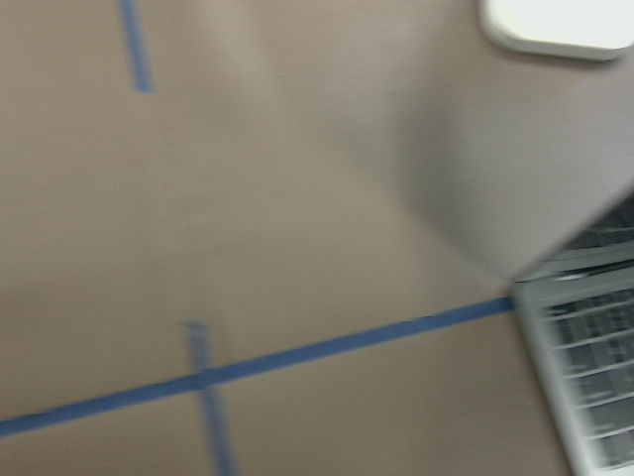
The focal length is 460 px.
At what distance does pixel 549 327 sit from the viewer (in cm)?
30.4

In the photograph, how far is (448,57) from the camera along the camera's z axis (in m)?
0.363

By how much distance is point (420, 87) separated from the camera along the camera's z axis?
0.354 m

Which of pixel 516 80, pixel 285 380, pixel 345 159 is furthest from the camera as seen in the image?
pixel 516 80

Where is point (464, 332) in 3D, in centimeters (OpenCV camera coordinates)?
(9.7, 6.1, 30.4)

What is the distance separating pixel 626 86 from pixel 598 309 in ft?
0.615

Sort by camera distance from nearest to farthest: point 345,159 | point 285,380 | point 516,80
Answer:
point 285,380 → point 345,159 → point 516,80

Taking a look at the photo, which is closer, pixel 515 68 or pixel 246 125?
pixel 246 125

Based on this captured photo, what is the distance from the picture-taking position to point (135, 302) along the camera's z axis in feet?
0.977

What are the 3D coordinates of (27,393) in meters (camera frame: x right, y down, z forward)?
(-0.177, 0.093, 0.280)

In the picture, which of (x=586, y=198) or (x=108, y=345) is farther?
(x=586, y=198)

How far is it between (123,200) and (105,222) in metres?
0.019

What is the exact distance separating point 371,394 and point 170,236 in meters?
0.168

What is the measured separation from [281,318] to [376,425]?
3.50 inches

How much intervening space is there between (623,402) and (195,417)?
27.1 centimetres

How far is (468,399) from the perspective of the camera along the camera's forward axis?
0.961 ft

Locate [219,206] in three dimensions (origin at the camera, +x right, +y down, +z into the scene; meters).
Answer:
(-0.068, -0.023, 0.318)

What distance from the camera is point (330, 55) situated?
1.171 feet

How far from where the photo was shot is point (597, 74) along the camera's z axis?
0.367 meters

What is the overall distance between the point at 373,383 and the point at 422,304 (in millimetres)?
61

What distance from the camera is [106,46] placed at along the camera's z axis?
347mm

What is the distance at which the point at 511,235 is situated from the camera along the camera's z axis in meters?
0.324
